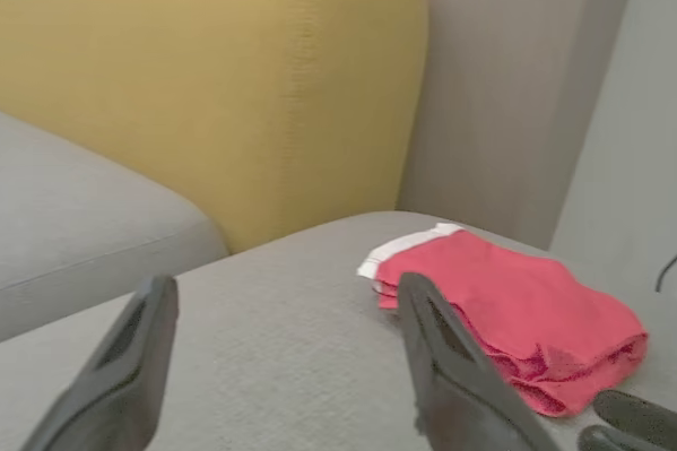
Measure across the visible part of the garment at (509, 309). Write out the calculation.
True size: about 16.8 cm
Opposite edges: (402, 238), (617, 382)
Size in pixels = sqrt((617 - 402)^2 + (382 - 238)^2) = 259 px
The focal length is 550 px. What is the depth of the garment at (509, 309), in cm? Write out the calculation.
Depth = focal length * true size / size in pixels = 550 * 16.8 / 259 = 35.7 cm
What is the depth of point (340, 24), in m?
0.620
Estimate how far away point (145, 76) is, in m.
0.748
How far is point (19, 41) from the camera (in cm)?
95.6
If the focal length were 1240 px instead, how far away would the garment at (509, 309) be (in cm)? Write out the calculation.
Depth = focal length * true size / size in pixels = 1240 * 16.8 / 259 = 80.4 cm
